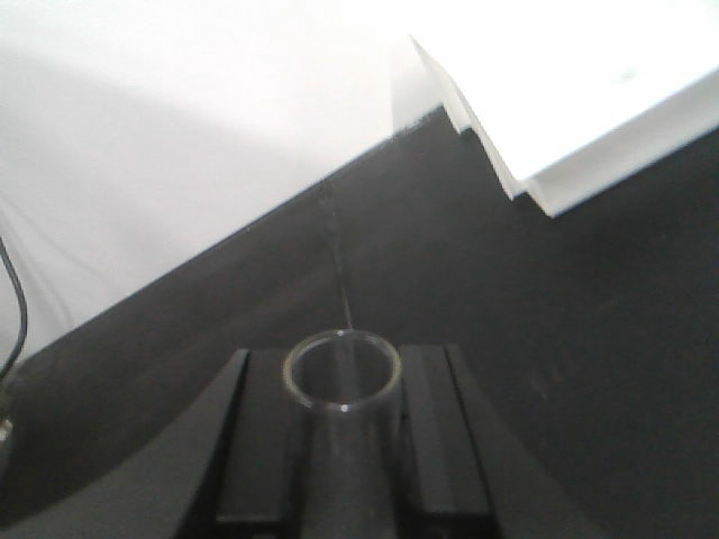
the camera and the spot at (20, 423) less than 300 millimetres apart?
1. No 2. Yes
1
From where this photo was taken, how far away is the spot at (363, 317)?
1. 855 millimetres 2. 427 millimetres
2
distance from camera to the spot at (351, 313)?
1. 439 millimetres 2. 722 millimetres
1
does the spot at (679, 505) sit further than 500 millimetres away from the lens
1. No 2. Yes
1
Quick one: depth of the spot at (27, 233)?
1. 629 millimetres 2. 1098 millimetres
1
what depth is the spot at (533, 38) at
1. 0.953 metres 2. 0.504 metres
2
